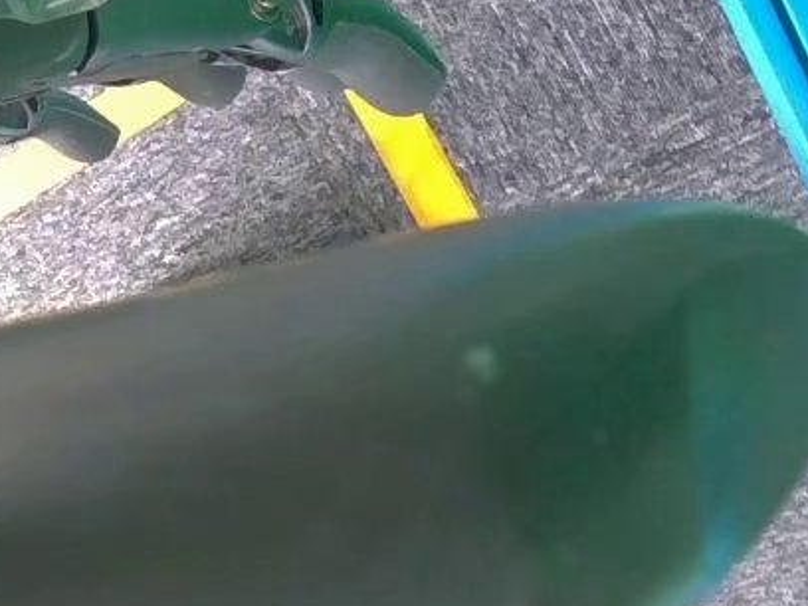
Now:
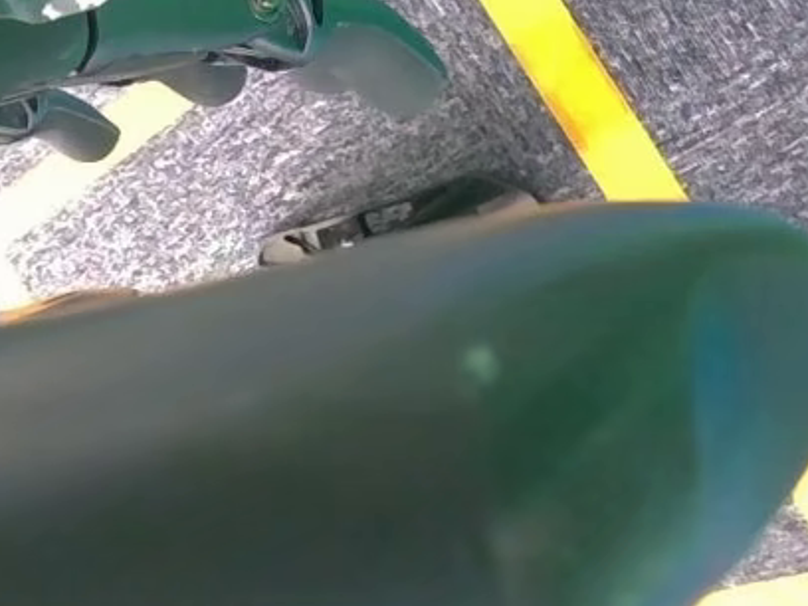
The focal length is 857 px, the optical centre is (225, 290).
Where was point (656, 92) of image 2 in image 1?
[494, 192]
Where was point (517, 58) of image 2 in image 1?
[378, 151]
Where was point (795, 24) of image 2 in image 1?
[607, 146]
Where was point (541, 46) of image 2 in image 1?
[398, 143]
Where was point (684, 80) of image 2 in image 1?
[518, 184]
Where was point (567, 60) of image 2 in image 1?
[420, 157]
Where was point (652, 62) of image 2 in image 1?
[492, 166]
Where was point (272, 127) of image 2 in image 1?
[155, 194]
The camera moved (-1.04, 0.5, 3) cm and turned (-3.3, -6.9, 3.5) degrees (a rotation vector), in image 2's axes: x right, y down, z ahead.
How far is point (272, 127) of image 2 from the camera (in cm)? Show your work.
Same point in image 1: (155, 194)
Lens distortion: small
Corrected for the turn = (155, 194) rotated by (3.3, 6.9, -3.5) degrees = (251, 145)
Parallax in x = 251 - 272 = -21 px
Pixels from centre = 251 - 225 = 26 px
Depth = (focal length * move right - pixels from centre * move ahead) / parallax = (857 * (-1.04) - 26 * 3) / (-21) = (-891.28 - 78) / (-21) = -969.28 / (-21) = 46.2 cm
